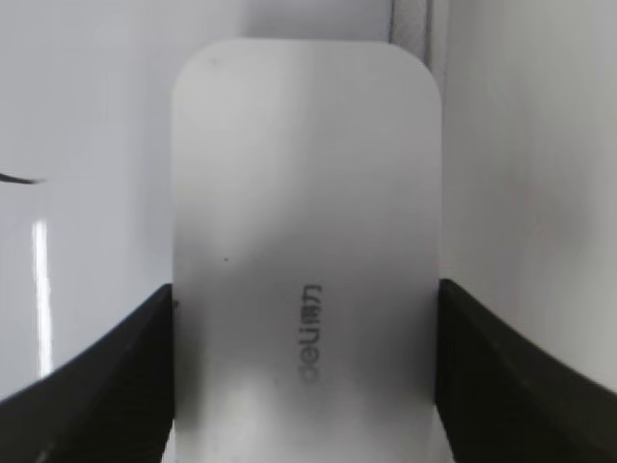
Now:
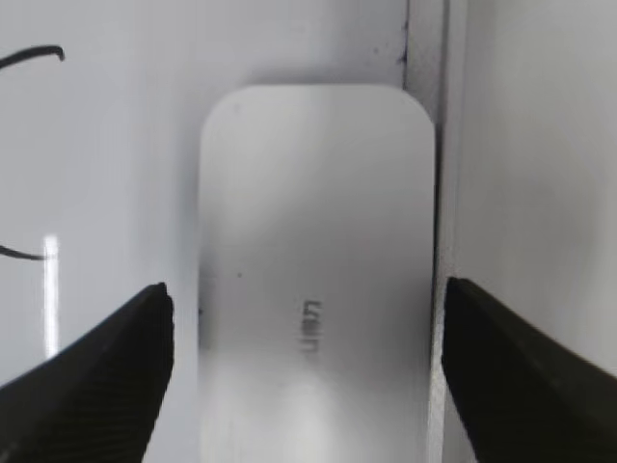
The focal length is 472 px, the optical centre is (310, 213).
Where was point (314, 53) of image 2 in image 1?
out of view
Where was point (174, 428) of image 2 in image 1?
hidden
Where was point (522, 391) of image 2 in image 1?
on the gripper
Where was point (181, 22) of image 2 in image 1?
out of view
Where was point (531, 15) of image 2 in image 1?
out of view
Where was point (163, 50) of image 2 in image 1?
out of view
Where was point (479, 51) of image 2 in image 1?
out of view
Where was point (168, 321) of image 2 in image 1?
on the gripper
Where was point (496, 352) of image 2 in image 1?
on the gripper
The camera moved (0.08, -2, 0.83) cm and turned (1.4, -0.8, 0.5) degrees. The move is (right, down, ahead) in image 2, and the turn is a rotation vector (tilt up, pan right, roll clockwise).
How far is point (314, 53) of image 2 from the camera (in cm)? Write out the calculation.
In image 1: out of view, so can't triangulate
Depth ≈ 15.1 cm
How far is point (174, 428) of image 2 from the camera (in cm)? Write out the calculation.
In image 1: hidden, so can't triangulate
Depth ≈ 16.5 cm
